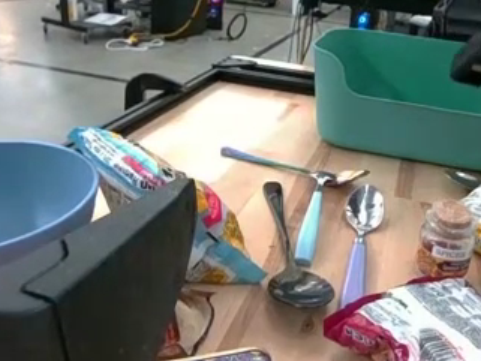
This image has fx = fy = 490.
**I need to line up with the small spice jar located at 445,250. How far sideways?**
0.086 metres to the right

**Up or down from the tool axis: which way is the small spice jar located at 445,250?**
down

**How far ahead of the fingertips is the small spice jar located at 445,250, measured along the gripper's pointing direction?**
0.206 metres

